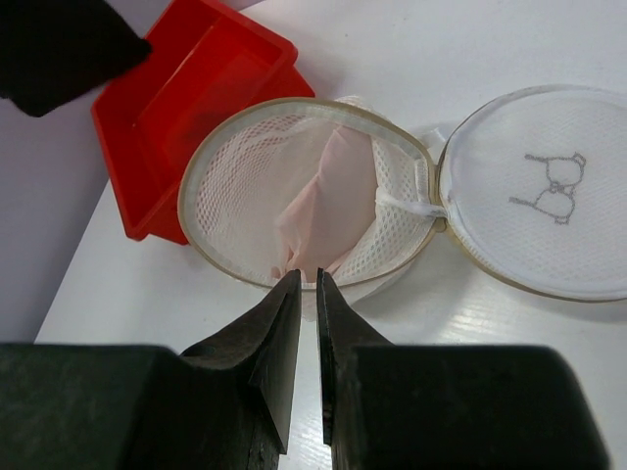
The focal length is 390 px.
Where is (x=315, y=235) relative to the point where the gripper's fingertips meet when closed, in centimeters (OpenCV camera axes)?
(0.2, -1.7, 11.3)

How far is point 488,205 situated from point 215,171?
0.646 ft

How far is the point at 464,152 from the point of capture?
0.909 feet

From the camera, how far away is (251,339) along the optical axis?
0.276 feet

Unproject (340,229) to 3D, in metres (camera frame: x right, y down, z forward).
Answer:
(0.013, -0.002, 0.270)

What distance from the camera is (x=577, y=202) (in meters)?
0.264

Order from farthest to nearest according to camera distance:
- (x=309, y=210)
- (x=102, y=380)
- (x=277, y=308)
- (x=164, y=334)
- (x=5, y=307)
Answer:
1. (x=5, y=307)
2. (x=164, y=334)
3. (x=309, y=210)
4. (x=277, y=308)
5. (x=102, y=380)

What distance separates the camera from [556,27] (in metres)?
0.332

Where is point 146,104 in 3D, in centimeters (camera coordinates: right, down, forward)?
(-34.5, -25.4, 75.4)

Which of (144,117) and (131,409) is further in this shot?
(144,117)

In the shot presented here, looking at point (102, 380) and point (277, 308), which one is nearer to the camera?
point (102, 380)

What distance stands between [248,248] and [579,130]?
259 millimetres

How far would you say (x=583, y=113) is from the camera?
11.18 inches

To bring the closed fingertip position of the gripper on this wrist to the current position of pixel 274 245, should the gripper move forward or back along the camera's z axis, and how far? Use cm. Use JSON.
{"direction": "forward", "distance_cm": 13.5}

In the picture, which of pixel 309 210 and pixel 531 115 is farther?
pixel 531 115

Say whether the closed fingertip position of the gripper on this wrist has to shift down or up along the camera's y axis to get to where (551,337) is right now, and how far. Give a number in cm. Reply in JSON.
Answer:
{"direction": "down", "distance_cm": 4.9}

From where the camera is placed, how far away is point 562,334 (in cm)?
24.4

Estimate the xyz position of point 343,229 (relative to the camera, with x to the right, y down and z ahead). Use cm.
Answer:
(1.5, -0.2, 27.0)

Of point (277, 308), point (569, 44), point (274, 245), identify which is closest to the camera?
point (277, 308)

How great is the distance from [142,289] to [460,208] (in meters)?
0.451

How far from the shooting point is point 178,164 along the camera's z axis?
606mm

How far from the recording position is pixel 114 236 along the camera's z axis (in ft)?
2.107

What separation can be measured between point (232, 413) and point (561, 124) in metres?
0.316

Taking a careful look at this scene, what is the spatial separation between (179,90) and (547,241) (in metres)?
0.670

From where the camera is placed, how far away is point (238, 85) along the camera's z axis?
595 mm

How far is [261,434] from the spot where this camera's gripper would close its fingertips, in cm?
6.8
